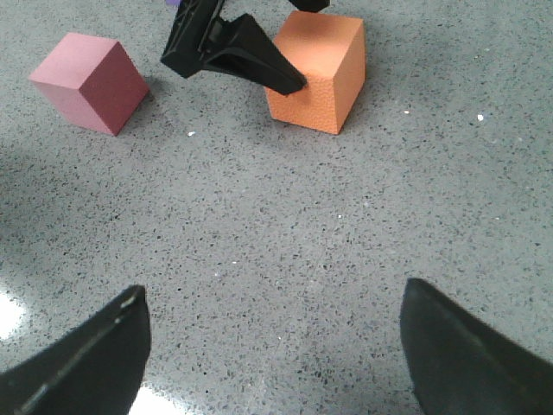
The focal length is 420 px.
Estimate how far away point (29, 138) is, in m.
0.41
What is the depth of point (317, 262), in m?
0.29
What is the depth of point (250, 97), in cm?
38.2
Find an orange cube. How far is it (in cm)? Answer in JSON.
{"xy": [323, 45], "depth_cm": 30.8}
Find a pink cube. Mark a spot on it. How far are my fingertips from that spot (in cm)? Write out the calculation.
Where the fingertips would meet: pixel (284, 314), depth ≈ 11.7 cm
Pink cube: pixel (87, 77), depth ≈ 34.4 cm
Ahead = object depth − fingertip depth = 34.4 − 11.7 = 22.7 cm
Right of the fingertips ≈ -15.2 cm
Down from the fingertips ≈ -12.8 cm
Straight-line distance = √(ahead² + right² + down²) = √(22.7² + (-15.2)² + (-12.8)²) = 30.2 cm
